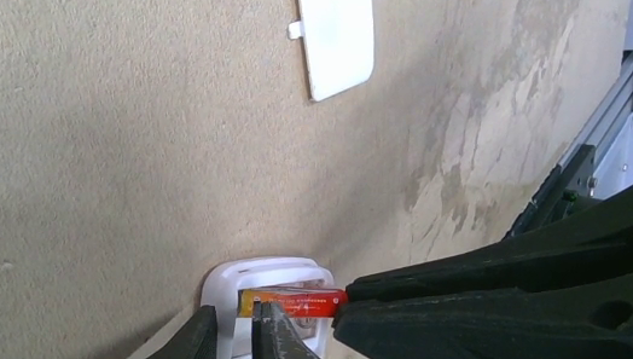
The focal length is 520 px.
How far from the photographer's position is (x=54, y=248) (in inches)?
4.55

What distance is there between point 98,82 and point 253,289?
7.7 centimetres

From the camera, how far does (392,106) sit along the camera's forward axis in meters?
0.227

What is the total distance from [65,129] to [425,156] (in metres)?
0.183

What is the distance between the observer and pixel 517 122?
1.186 feet

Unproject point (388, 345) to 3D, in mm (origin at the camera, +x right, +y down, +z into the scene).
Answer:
(22, 52, 163)

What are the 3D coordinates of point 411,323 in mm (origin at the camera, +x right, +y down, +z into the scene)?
(28, 43, 155)

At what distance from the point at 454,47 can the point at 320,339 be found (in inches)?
6.25

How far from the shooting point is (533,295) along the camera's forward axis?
144 mm

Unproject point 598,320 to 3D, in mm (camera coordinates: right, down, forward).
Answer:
(68, 34, 128)

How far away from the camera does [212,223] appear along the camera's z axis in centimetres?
15.4

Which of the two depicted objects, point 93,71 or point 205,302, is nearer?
point 93,71

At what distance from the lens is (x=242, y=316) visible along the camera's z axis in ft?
0.516

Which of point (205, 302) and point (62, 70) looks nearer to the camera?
point (62, 70)

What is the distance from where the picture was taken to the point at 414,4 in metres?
0.228

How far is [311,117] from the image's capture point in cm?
18.5

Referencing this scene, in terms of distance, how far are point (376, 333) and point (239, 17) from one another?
103mm

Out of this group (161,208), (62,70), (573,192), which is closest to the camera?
(62,70)

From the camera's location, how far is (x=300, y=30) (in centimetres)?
17.1

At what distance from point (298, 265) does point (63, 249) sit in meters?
0.079

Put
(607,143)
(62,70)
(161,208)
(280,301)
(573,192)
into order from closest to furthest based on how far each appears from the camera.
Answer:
(62,70) < (161,208) < (280,301) < (573,192) < (607,143)

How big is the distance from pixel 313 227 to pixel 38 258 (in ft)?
0.344

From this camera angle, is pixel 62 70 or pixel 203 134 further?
pixel 203 134
